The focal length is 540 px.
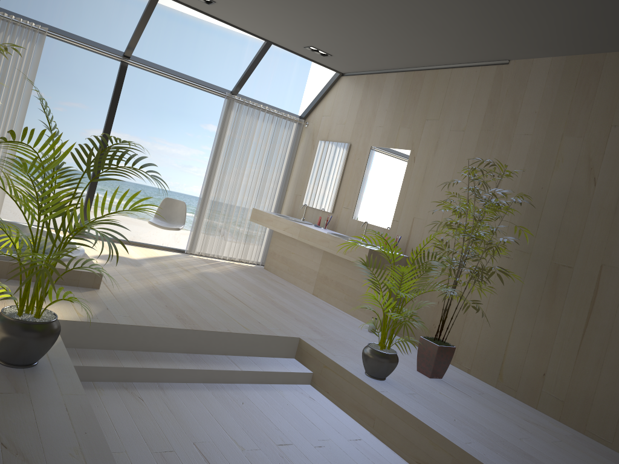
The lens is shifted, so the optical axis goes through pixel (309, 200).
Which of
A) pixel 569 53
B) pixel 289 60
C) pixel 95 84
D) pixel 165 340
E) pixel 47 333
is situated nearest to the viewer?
pixel 47 333

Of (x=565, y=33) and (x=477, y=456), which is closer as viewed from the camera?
(x=477, y=456)

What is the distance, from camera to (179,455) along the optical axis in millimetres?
2587

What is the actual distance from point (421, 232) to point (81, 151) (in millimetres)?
12916

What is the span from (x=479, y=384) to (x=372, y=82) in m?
3.63

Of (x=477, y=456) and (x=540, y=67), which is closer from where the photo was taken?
(x=477, y=456)

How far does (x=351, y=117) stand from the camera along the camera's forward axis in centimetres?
659

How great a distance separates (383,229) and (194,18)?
12.9 meters

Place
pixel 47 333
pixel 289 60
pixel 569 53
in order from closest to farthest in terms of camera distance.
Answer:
1. pixel 47 333
2. pixel 569 53
3. pixel 289 60

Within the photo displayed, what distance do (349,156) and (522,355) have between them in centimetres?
310

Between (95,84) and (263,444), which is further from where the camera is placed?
(95,84)

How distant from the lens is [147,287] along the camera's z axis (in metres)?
4.58

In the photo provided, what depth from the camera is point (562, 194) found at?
4163 mm

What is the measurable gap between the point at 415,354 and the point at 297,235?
1.99 meters

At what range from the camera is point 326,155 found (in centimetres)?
682

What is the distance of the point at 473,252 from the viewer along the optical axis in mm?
4078

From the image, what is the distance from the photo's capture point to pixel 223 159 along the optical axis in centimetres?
677

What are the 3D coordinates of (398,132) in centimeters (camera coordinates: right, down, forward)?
(97, -74, 584)

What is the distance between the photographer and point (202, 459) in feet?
8.55

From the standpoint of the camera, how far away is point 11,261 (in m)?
3.81

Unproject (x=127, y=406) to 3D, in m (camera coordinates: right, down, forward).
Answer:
(-1.00, 1.14, 2.95)

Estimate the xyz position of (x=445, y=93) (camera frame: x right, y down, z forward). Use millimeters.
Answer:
(1369, -1076, 5398)

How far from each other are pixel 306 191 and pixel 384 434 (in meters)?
4.03
